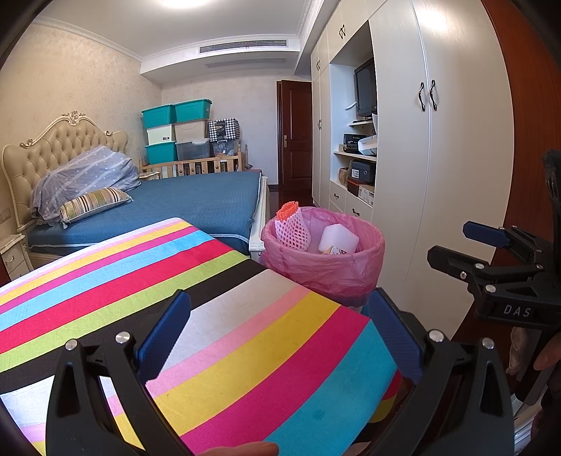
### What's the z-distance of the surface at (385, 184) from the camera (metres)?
The surface at (385, 184) appears at a camera distance of 1.050 metres.

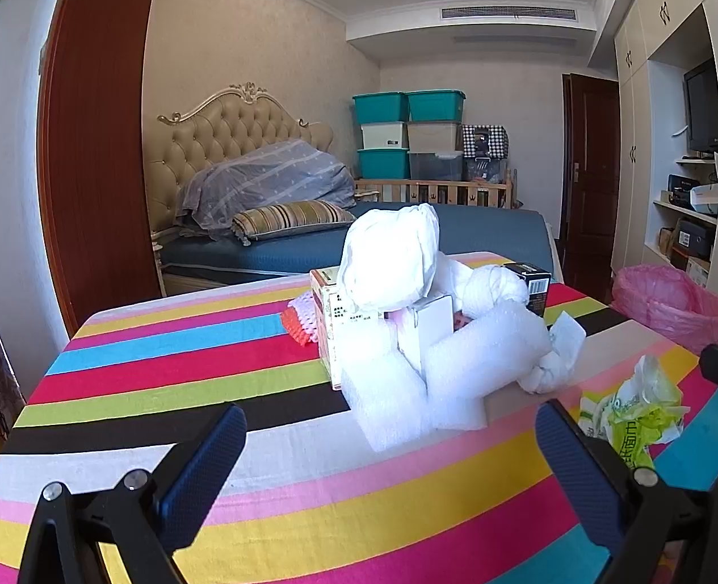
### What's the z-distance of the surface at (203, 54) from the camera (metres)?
The surface at (203, 54) appears at a camera distance of 1.856 metres.

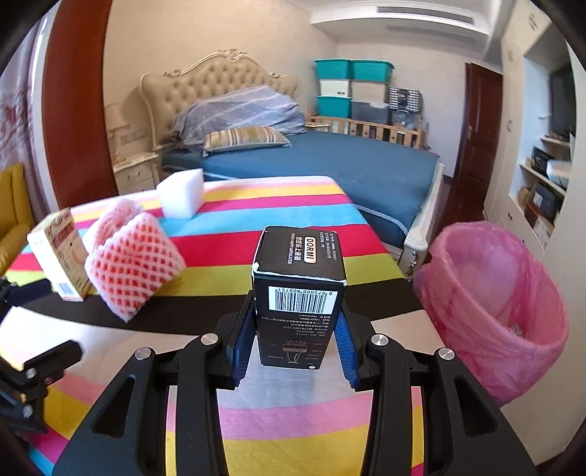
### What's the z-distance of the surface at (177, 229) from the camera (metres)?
The surface at (177, 229) appears at a camera distance of 0.298 metres.

